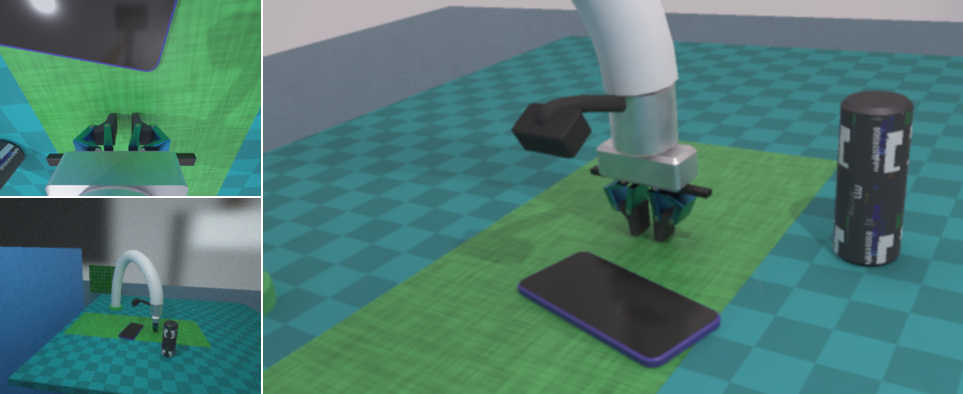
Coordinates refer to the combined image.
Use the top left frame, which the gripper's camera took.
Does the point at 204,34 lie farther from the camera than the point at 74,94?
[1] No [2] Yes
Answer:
1
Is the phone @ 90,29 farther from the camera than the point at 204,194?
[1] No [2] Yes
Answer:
1
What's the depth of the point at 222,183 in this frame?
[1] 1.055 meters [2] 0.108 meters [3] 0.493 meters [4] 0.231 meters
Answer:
4
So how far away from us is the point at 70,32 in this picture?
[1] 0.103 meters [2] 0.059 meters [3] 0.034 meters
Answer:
1
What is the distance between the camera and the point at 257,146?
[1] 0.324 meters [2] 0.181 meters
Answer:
2
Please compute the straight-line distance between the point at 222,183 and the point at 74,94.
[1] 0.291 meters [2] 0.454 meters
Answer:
1
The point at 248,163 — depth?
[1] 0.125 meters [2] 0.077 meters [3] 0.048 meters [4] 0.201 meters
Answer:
4
